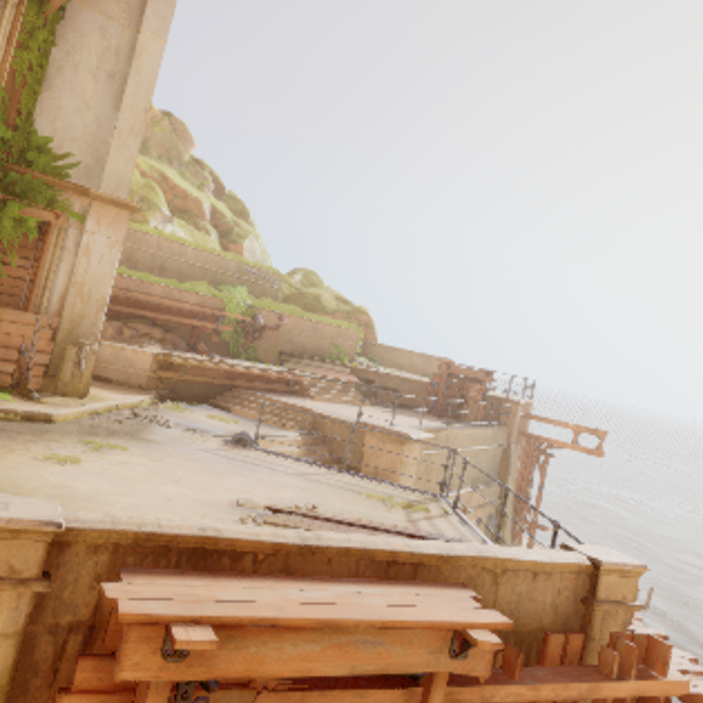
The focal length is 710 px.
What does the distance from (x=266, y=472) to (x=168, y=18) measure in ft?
35.4

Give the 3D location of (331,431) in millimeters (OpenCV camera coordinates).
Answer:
(-523, 2109, 20152)

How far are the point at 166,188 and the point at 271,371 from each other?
14.3m

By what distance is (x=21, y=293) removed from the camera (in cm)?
1539

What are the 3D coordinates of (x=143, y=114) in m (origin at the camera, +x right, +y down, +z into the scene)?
(-4.82, -5.58, 16.33)

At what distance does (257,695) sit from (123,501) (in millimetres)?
5361

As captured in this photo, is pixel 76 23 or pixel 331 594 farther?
pixel 76 23

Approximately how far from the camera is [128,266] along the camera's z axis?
22859 mm

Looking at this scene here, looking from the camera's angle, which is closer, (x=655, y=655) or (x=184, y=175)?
(x=655, y=655)

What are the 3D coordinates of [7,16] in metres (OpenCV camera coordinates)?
(-6.81, -6.69, 13.80)

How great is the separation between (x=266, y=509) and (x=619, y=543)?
49527mm

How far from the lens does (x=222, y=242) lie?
35243mm

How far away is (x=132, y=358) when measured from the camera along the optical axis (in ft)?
64.7

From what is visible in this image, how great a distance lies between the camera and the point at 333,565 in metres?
5.61

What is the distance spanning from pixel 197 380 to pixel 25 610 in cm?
1615

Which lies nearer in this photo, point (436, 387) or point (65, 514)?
point (65, 514)

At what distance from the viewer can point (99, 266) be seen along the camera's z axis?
16.2 meters

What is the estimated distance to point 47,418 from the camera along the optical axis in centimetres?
1358

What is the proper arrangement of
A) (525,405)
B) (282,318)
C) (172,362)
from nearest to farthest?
(172,362), (282,318), (525,405)

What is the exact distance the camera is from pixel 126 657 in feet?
14.3

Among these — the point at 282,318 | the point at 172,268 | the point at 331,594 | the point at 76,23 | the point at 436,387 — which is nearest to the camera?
the point at 331,594

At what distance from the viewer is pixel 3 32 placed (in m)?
13.8

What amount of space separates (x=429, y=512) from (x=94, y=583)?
8.76 m
